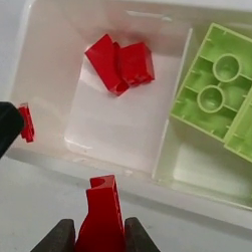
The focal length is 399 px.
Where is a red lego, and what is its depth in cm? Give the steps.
Pixel: (100, 221)
Endpoints: (81, 225), (122, 223)
Size in the image = sqrt((122 - 81)^2 + (225 - 223)^2) = 41 px
Real size ≈ 1.5 cm
Distance from the camera = focal length * real size / size in the image = 399 * 1.5 / 41 = 14.6 cm
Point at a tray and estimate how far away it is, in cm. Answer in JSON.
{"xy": [223, 212], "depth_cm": 17.3}
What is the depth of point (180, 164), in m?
0.240
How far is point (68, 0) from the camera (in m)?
0.215
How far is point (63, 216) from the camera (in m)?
0.275
